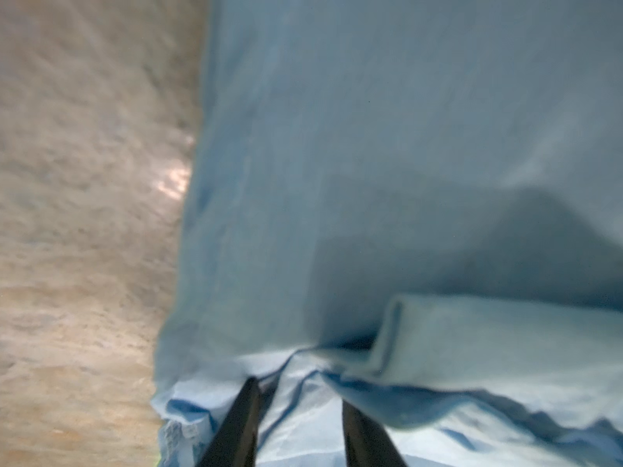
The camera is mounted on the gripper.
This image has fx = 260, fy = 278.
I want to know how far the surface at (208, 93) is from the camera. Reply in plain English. The surface at (208, 93) has a depth from the camera of 3.8 cm.
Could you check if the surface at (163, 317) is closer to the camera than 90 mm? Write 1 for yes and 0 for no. 1
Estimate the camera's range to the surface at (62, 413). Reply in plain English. From the viewpoint of this photo, the surface at (62, 413) is 10.0 cm away.
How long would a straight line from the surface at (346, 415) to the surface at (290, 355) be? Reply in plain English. The surface at (290, 355) lies at a distance from the surface at (346, 415) of about 2.8 cm.
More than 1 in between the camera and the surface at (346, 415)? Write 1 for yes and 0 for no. 1
